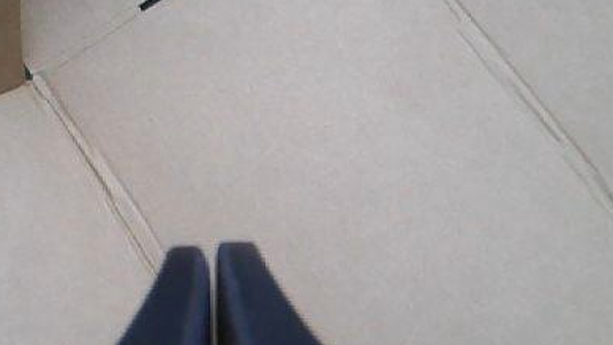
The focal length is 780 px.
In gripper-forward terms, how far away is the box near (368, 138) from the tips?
roughly 8.3 in
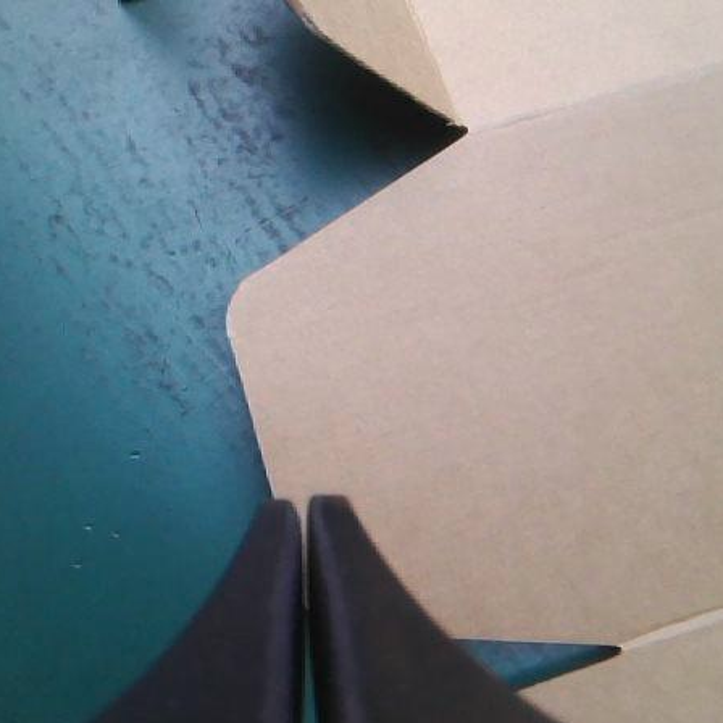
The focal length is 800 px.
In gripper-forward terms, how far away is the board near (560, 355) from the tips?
roughly 6.4 in
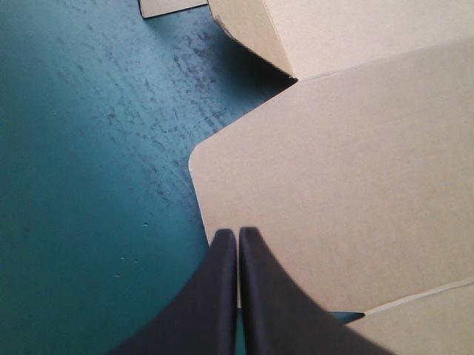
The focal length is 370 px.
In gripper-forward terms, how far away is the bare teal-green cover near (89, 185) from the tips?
roughly 6.5 in
